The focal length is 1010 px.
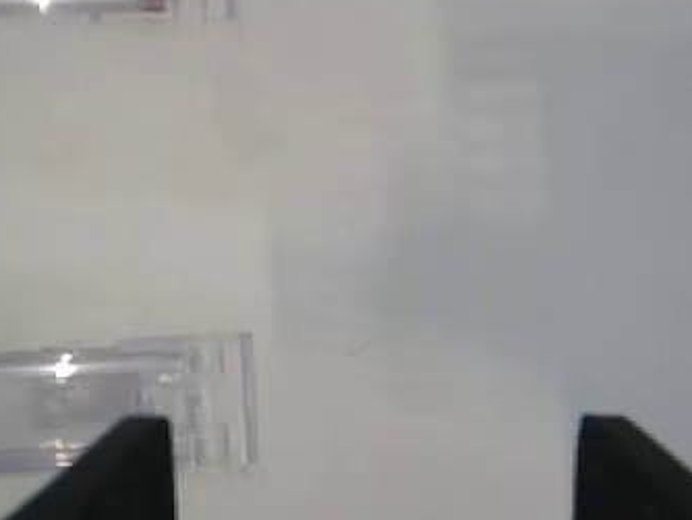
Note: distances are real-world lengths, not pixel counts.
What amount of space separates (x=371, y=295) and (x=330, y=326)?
1.5 cm

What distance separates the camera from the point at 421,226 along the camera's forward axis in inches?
11.18

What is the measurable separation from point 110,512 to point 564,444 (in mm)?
219

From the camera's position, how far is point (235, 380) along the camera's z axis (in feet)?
0.948

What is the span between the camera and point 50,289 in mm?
284

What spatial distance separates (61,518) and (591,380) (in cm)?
22.2

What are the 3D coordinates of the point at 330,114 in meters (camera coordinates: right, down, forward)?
(-0.004, -0.040, 0.279)

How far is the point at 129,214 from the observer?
0.281 meters

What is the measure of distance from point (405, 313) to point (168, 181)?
0.076 meters

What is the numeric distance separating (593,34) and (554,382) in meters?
0.099

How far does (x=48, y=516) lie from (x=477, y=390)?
20.9 centimetres

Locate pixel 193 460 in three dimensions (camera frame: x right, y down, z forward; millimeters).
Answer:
(-44, 58, 292)

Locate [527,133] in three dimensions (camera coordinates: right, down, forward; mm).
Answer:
(51, -35, 281)

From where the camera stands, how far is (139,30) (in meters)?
0.274

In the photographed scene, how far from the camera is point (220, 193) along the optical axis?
0.923 feet

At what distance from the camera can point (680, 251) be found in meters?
0.287

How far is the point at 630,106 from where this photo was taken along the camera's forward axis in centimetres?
28.0

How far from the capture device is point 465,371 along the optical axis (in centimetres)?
29.0
